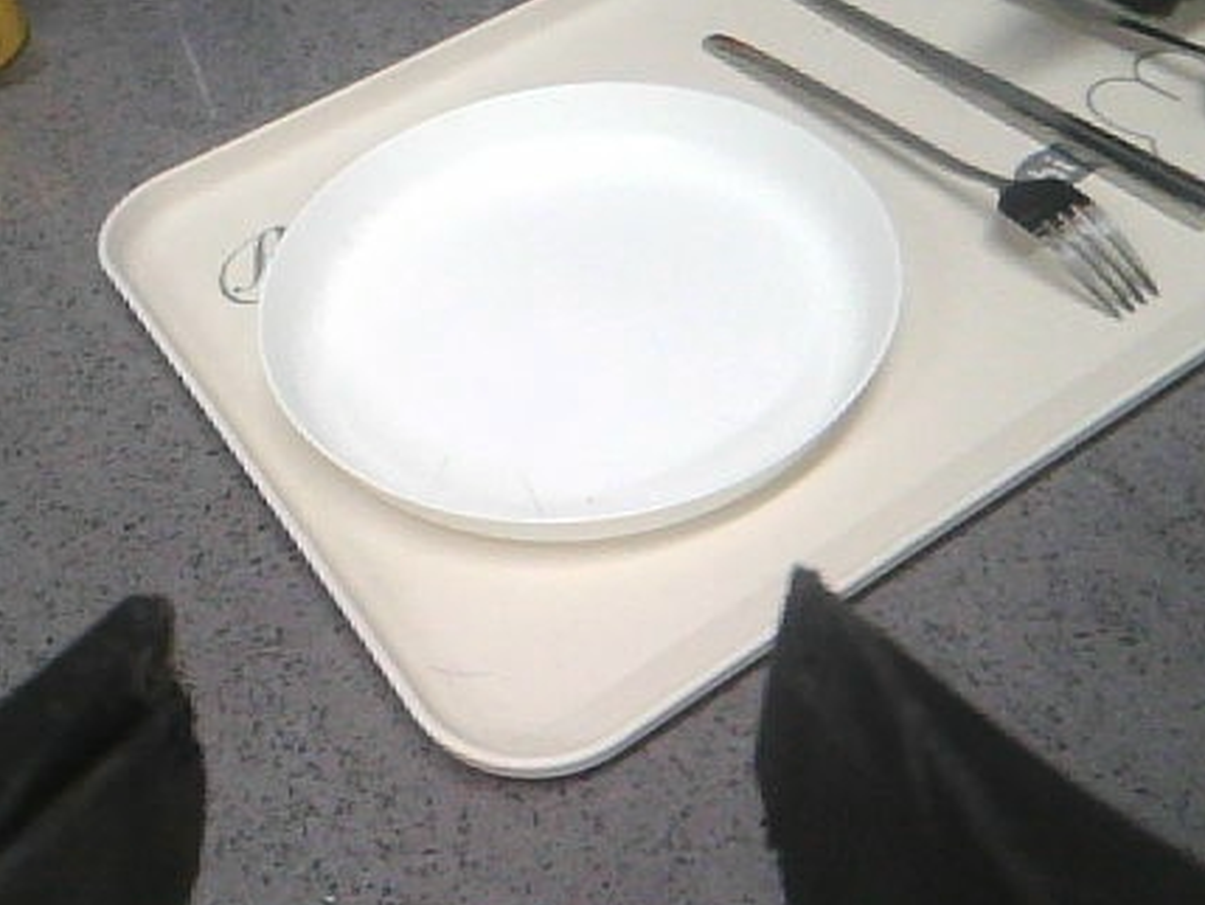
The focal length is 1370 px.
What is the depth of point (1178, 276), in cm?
38.8
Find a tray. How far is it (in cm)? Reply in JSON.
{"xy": [535, 656], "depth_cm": 33.1}
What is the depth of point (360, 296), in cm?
42.4
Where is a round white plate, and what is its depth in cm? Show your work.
Location: (574, 310)
Edges: (259, 311), (897, 311)
Size in the image = 897 − 259 = 638 px
Physical size ≈ 18.0 cm
Depth = focal length × physical size ÷ size in the image = 1370 × 18.0 ÷ 638 = 38.7 cm
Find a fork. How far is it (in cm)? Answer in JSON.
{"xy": [1046, 206], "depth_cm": 39.4}
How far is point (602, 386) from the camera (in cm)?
38.5
